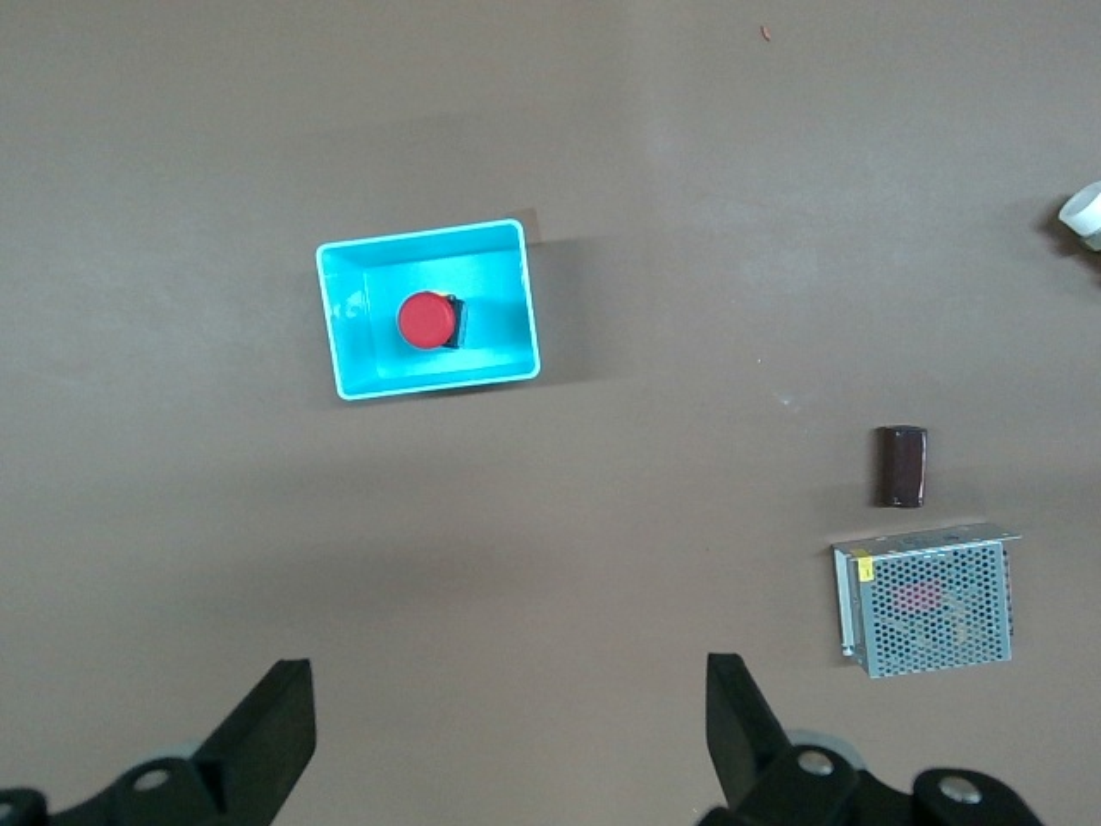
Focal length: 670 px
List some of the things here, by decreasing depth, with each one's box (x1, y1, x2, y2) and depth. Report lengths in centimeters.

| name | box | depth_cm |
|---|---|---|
| blue plastic tray | [317, 219, 540, 401] | 52.0 |
| metal power supply | [831, 523, 1020, 678] | 50.4 |
| red round button | [397, 291, 458, 349] | 44.8 |

